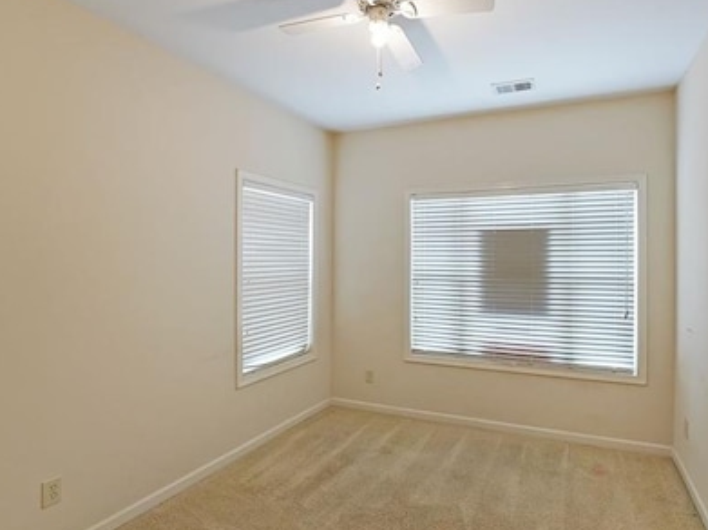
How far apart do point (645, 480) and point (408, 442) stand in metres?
1.62

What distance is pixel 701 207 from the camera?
218cm

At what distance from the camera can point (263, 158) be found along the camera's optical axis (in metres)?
3.41

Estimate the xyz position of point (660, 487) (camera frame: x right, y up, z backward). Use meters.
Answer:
(1.89, -1.37, -2.52)

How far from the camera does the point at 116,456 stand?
2.54 metres

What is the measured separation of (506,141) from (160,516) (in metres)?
3.40

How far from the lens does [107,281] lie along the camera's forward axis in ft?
8.07

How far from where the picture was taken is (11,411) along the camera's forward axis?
2118 millimetres

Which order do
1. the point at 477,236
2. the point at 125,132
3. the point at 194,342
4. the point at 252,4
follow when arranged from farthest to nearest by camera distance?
the point at 477,236, the point at 194,342, the point at 125,132, the point at 252,4

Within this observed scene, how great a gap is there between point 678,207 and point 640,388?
1328 mm

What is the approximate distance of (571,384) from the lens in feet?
10.6

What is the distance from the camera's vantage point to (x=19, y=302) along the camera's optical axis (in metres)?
2.11

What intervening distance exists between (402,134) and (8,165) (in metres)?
2.75

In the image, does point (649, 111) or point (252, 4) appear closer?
point (252, 4)

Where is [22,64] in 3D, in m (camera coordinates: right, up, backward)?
(-1.42, 0.89, -2.08)

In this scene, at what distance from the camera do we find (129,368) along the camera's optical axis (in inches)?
102

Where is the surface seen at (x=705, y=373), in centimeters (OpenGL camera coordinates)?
(190, -59, -215)

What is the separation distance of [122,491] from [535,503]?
2273mm

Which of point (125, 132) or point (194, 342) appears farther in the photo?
point (194, 342)

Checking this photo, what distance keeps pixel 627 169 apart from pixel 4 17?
3.63m

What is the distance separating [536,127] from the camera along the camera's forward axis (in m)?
3.29

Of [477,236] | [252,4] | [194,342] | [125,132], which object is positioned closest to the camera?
[252,4]
